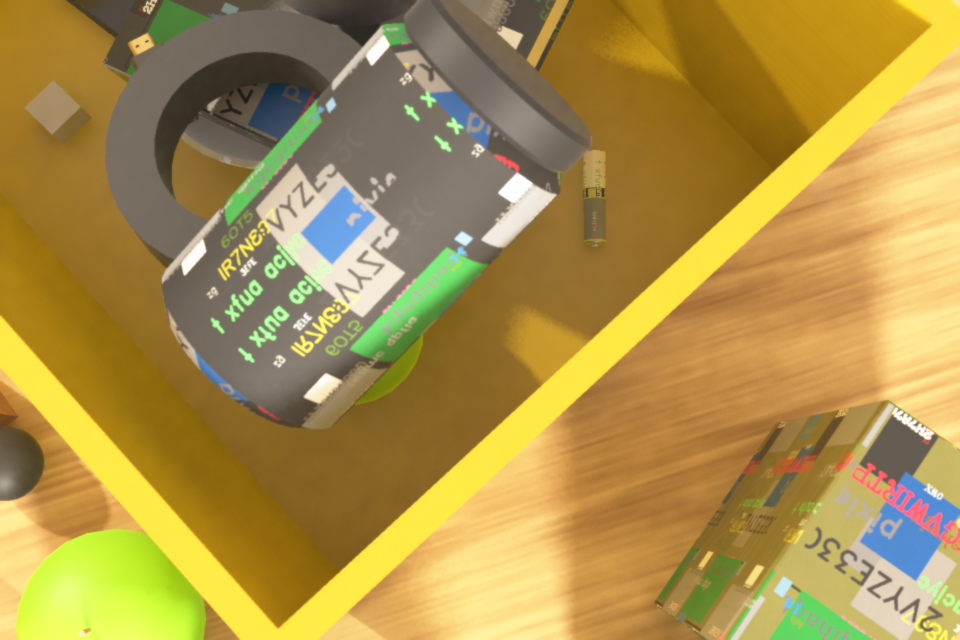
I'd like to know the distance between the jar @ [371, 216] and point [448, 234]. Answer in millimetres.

about 25 mm

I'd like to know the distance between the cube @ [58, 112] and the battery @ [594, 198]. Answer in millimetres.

about 253 mm

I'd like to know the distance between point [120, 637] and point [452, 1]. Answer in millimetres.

about 293 mm

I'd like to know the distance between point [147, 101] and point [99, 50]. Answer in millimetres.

about 137 mm

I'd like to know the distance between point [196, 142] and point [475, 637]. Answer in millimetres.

about 258 mm

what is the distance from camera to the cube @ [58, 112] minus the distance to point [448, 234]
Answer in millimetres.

about 208 mm

